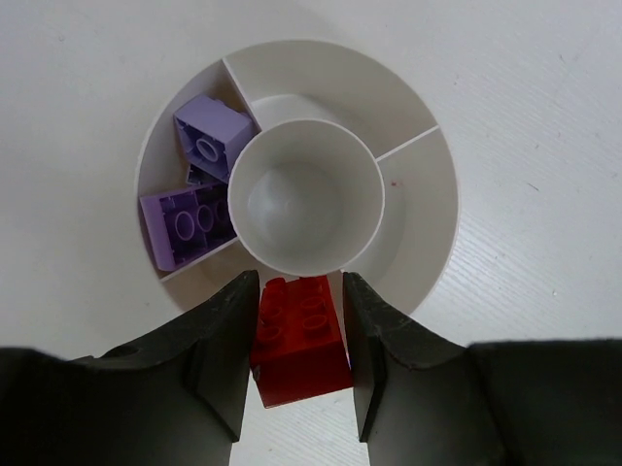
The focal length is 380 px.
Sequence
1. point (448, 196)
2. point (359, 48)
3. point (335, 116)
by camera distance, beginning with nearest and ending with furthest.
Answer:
point (448, 196) → point (335, 116) → point (359, 48)

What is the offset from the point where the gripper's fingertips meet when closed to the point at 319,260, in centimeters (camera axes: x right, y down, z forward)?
(0.8, -0.6, 3.4)

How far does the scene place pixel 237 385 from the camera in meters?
0.104

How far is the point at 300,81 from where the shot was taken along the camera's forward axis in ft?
0.679

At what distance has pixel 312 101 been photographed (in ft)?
0.775

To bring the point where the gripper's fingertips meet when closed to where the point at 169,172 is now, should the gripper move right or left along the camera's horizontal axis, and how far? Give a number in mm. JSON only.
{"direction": "left", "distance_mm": 64}

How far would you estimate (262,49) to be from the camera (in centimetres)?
17.1

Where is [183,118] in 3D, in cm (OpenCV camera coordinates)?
(-5.9, -5.4, 17.0)

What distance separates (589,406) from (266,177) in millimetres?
214

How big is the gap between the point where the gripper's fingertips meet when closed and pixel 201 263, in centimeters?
6.5

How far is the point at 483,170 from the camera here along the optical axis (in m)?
0.276

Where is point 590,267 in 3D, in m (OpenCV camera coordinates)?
(0.211, 0.022, 0.287)

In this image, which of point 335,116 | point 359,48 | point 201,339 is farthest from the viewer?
point 359,48

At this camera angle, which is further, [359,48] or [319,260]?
[359,48]

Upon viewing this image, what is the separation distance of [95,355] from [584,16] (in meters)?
0.426

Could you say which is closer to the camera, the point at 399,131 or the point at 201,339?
the point at 201,339

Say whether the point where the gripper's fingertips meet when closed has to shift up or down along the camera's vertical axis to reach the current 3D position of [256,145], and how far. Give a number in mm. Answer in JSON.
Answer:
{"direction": "up", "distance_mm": 52}

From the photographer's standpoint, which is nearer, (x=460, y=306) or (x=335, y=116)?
(x=335, y=116)

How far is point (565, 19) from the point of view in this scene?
279 mm

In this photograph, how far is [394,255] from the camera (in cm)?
26.6

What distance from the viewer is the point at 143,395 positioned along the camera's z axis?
0.051m

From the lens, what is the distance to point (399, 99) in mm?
180

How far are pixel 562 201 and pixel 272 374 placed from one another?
26.9 centimetres

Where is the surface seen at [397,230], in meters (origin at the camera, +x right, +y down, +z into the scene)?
(0.059, -0.006, 0.267)

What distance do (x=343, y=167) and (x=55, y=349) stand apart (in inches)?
8.88

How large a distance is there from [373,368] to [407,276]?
0.478ft

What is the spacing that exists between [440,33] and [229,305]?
260 millimetres
